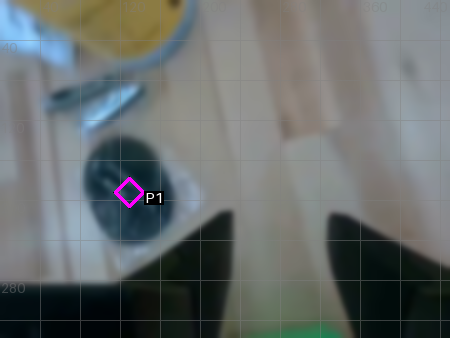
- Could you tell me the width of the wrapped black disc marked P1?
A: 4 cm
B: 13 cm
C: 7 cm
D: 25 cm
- C
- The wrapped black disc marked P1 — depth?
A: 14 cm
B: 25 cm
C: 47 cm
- B
